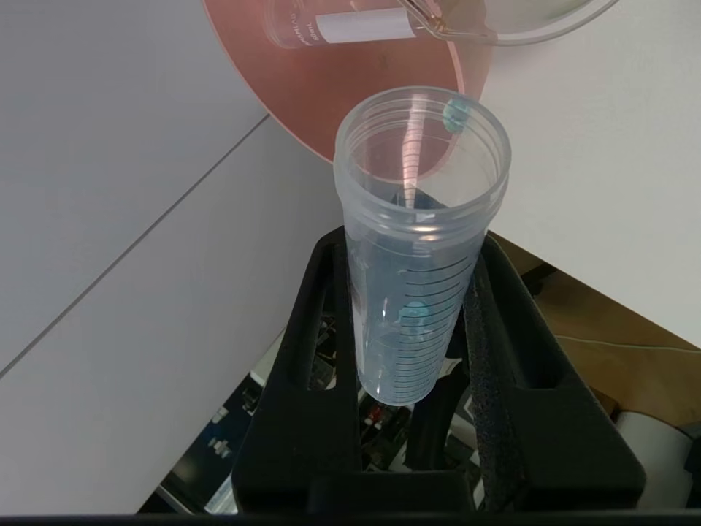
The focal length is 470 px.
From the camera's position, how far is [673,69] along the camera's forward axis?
0.648 feet

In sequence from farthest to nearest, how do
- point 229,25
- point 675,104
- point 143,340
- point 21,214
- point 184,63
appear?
point 143,340, point 184,63, point 21,214, point 229,25, point 675,104

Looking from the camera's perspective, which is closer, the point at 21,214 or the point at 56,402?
the point at 21,214

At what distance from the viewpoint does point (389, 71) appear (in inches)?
10.68

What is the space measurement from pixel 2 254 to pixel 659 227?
15.29 inches

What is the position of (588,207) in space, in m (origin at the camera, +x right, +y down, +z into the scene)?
(0.151, -0.035, 0.291)

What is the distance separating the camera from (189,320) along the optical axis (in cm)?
47.8

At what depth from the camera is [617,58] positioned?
0.209 metres

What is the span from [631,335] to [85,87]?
2126 millimetres

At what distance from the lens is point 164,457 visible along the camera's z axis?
56.7 cm

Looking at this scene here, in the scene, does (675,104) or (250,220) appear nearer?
(675,104)

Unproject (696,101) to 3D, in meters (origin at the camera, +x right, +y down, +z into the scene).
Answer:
(0.154, -0.072, 0.201)

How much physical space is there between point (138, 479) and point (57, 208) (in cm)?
37.1

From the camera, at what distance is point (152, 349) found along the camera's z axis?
1.486ft

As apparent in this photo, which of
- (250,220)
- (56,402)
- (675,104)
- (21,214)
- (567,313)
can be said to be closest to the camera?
(675,104)

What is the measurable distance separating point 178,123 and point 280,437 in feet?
1.064

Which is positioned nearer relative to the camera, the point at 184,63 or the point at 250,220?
the point at 184,63

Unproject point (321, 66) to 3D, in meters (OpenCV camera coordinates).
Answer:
(-0.017, -0.115, 0.274)

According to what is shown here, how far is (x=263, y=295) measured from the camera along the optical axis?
584mm

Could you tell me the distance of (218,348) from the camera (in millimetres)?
555

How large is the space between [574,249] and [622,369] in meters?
2.149

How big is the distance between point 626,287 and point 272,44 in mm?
282

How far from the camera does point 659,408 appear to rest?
218.5cm
